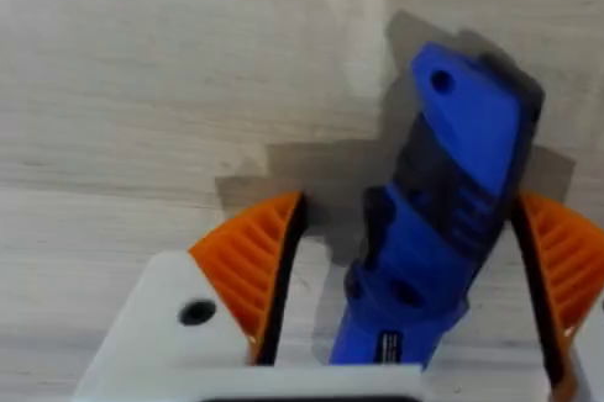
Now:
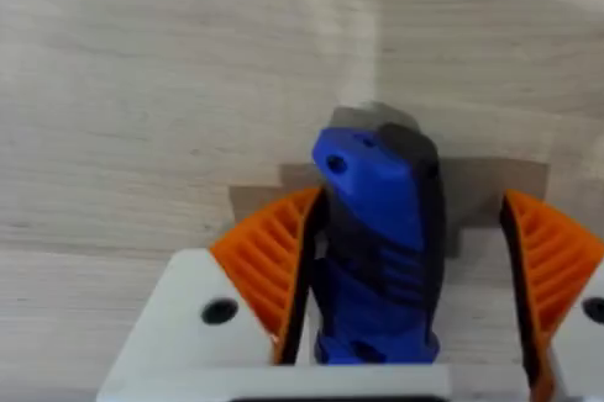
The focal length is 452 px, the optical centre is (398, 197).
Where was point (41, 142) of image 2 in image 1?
[43, 70]
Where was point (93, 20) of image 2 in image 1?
out of view
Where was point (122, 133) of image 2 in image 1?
[130, 60]
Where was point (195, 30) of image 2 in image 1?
out of view
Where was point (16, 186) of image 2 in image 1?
[22, 121]
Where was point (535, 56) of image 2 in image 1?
out of view
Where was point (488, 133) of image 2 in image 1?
[537, 57]
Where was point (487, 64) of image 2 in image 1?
out of view
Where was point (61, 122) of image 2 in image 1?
[62, 47]
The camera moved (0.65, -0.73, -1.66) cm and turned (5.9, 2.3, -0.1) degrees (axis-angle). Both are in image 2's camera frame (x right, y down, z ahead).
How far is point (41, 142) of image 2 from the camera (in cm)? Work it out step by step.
Same point in image 1: (43, 70)
Lens distortion: small
With the camera's turn undone = (43, 70) rotated by (-5.9, -2.3, 0.1) degrees = (22, 115)
Disparity in y = 115 − 142 = -27 px
Pixels from centre = 115 − 197 = -82 px
Depth = (focal length × move down − pixels from centre × move ahead) / disparity = (452 × (-0.73) − (-82) × (-1.66)) / (-27) = (-329.96 − 136.12) / (-27) = -466.08 / (-27) = 17.3 cm
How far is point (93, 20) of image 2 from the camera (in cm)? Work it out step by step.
Same point in image 1: out of view, so can't triangulate
Depth ≈ 15.3 cm
